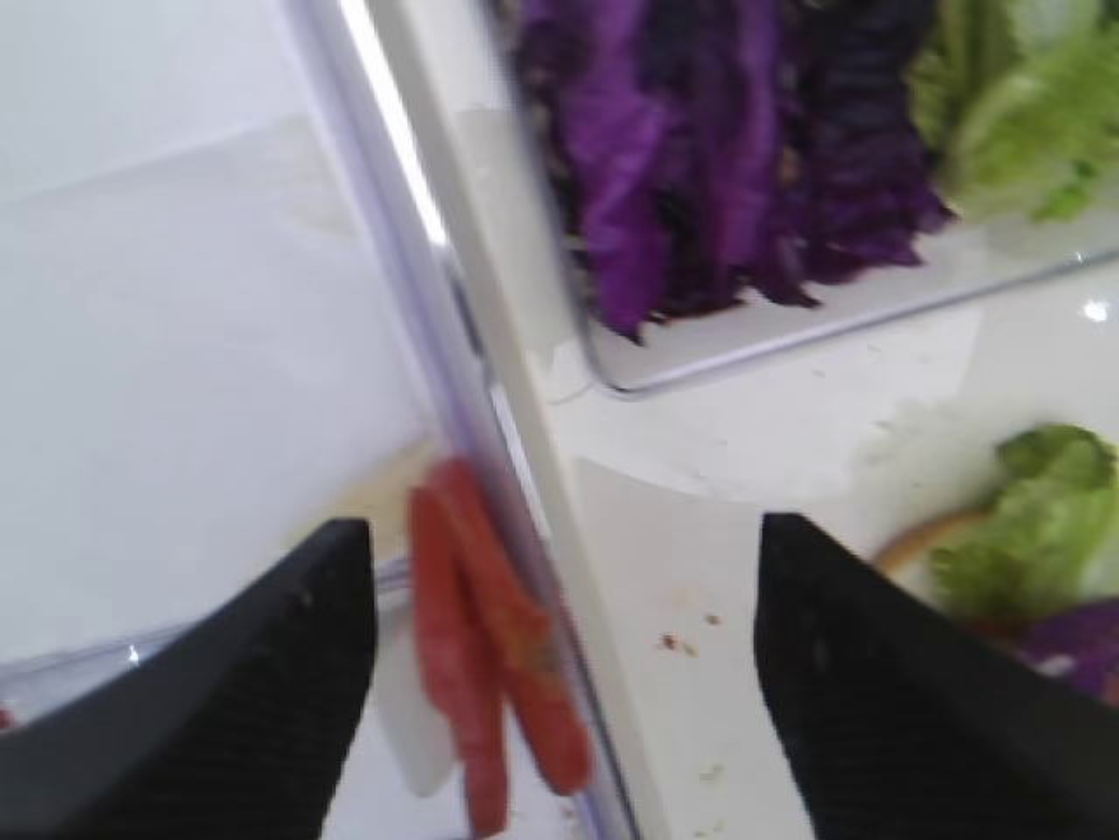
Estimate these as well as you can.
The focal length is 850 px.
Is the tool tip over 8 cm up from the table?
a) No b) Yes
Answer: b
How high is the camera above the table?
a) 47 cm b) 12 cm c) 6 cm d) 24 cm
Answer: d
